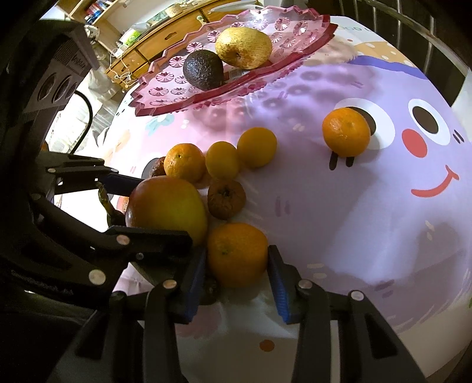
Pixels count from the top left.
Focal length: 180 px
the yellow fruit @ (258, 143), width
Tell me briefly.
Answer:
Edge to edge, the yellow fruit @ (258, 143) spans 3.2 centimeters.
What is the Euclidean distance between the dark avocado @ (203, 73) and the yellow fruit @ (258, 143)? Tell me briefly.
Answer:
From the dark avocado @ (203, 73) to the yellow fruit @ (258, 143) it is 13.6 centimeters.
